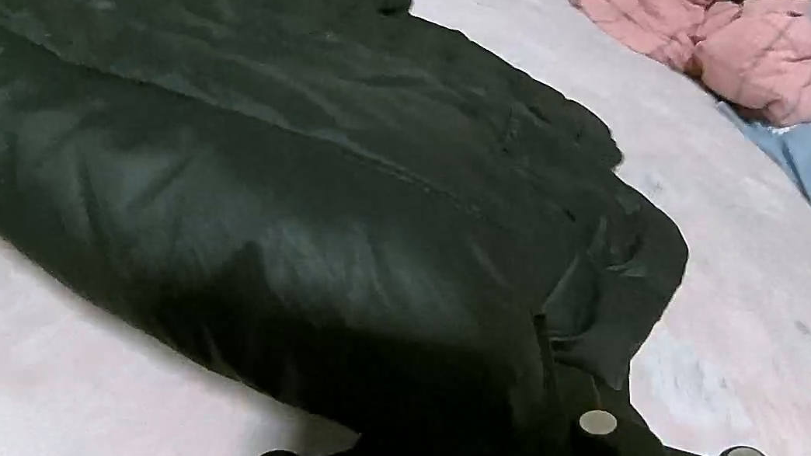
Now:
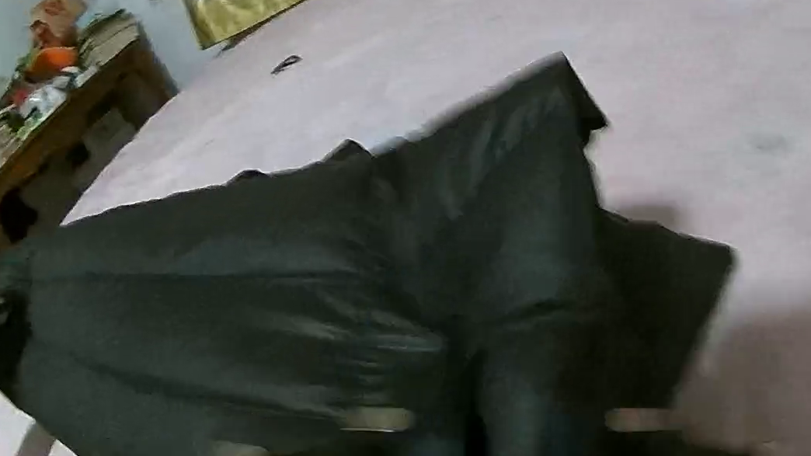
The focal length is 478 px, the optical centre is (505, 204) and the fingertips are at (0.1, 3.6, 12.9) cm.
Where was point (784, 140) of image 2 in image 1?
[660, 188]
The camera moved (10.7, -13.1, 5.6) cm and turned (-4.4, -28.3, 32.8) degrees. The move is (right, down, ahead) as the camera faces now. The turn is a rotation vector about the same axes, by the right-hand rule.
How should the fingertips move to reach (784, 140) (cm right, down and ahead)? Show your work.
Match in image 1: (660, 188)
Lens distortion: noticeable, but triangulation still works here
Corrected for the turn = (660, 188) rotated by (4.4, 28.3, -32.8) degrees = (927, -54)
Shift in y = -54 - 140 = -194 px
Pixels from centre = -54 - 204 = -258 px
Depth = (focal length * move down - pixels from centre * move ahead) / shift = (478 * (-13.1) - (-258) * 5.6) / (-194) = (-6261.8 - (-1444.8)) / (-194) = -4817 / (-194) = 24.8 cm
Right of the camera: about 16.6 cm
Down from the camera: about -3.8 cm
From the fingertips = (right, down, depth) - fingertips = (16.6, -3.8, 24.8) - (0.1, 3.6, 12.9) = (16.5, -7.4, 11.9) cm
If I closed now, would that point be between the fingertips? no
